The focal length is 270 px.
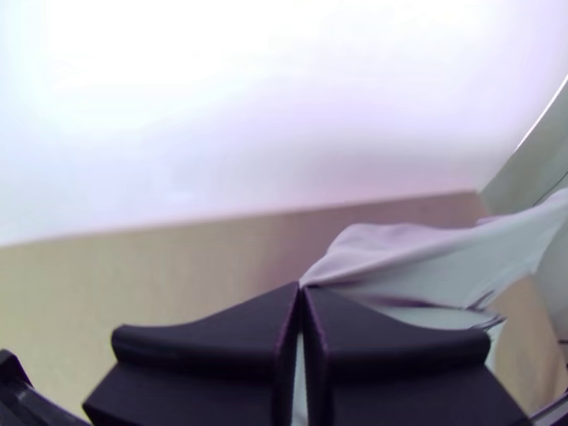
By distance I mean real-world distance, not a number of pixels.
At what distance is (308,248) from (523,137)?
2.964 feet

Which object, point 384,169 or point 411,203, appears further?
point 411,203

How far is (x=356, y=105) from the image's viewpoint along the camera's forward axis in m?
0.35

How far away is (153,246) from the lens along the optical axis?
35.6 centimetres

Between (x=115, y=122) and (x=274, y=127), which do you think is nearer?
(x=115, y=122)

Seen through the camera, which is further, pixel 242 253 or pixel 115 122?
pixel 242 253

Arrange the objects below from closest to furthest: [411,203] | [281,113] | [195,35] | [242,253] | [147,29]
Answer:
[147,29]
[195,35]
[281,113]
[242,253]
[411,203]

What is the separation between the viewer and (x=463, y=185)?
0.72 metres

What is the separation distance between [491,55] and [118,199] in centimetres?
64.8

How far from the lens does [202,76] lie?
242 mm

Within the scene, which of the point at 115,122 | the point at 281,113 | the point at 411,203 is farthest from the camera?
the point at 411,203

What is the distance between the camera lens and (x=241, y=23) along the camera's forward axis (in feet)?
0.69

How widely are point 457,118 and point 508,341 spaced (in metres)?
0.49

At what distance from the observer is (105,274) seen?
31.0 cm

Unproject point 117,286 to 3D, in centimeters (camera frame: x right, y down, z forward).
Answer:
(-22.4, 9.7, 30.5)

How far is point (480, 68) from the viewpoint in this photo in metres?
0.34

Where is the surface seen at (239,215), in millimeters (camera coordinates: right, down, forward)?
(-70, 4, 429)

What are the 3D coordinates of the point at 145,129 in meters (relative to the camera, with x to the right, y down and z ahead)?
(-0.152, -0.091, 0.262)

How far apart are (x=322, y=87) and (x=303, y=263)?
24.8 centimetres

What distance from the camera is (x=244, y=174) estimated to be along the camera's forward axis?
0.38 m

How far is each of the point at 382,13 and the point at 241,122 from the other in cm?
21.5

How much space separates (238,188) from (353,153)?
190mm

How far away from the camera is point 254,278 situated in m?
0.37
